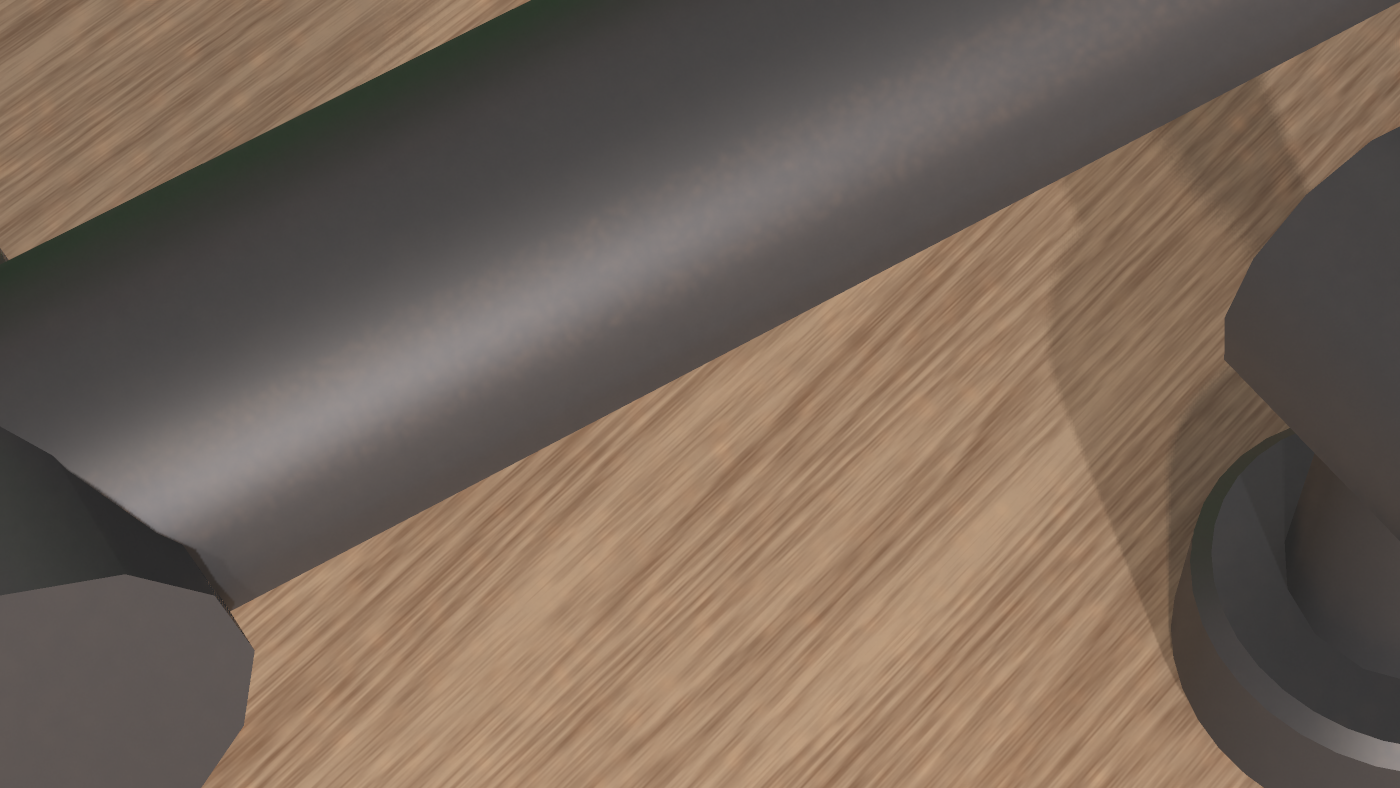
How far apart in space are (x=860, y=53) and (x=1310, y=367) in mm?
198

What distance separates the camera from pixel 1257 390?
0.527 metres

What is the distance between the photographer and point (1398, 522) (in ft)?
1.646

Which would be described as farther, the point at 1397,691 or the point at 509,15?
the point at 1397,691

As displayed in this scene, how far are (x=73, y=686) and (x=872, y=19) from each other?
13.2 centimetres

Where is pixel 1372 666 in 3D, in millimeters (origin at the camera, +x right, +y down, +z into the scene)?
(143, 58, 553)

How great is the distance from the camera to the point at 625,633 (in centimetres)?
59.8

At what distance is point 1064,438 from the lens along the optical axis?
24.98 inches

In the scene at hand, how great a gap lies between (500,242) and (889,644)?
0.942 ft

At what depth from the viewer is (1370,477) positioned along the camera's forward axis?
501 millimetres

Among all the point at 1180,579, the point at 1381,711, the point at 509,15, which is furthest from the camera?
the point at 1180,579

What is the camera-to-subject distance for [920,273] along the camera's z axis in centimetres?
66.6

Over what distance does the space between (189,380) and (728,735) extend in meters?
0.278

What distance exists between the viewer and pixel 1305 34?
14.23 inches

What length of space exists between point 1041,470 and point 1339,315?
0.142 meters

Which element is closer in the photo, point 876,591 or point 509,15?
point 509,15

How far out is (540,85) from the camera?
0.335m

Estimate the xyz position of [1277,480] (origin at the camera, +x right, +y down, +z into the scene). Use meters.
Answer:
(0.130, 0.019, 0.584)

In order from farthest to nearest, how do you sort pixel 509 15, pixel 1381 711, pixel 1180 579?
pixel 1180 579 > pixel 1381 711 > pixel 509 15

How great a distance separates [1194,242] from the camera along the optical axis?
67.4 centimetres

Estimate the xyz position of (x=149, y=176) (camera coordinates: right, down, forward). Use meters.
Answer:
(-0.144, -0.057, 0.683)
